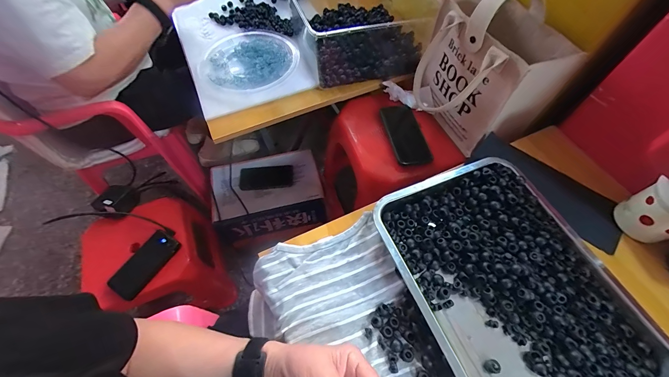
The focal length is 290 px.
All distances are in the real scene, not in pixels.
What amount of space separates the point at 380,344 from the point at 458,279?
0.450 ft

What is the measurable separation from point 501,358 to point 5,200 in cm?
161.9

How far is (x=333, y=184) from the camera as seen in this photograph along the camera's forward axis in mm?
1045

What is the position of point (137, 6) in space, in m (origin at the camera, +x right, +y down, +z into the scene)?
(-0.383, -0.354, 0.561)

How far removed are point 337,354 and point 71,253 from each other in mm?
1111

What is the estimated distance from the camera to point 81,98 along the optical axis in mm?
622

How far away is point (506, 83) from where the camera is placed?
469 mm

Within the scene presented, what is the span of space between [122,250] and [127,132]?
294mm

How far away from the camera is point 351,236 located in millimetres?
438

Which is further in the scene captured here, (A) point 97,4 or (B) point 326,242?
(A) point 97,4

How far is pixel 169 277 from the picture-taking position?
67.3 centimetres

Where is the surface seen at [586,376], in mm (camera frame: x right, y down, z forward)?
(295, 219, 337)

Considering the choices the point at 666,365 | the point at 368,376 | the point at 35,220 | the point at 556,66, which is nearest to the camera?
the point at 368,376

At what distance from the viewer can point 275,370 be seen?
0.323m

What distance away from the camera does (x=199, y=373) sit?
1.093 feet

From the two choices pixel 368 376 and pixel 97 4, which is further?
pixel 97 4

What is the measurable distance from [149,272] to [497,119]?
2.623ft

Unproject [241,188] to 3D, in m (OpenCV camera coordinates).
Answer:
(-0.281, 0.001, 0.870)

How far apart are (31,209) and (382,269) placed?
4.498ft

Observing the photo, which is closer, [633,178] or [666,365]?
[666,365]

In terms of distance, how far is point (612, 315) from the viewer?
366mm

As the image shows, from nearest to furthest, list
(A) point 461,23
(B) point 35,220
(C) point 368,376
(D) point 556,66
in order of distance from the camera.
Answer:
(C) point 368,376 < (D) point 556,66 < (A) point 461,23 < (B) point 35,220

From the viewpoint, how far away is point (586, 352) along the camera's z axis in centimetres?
34.4
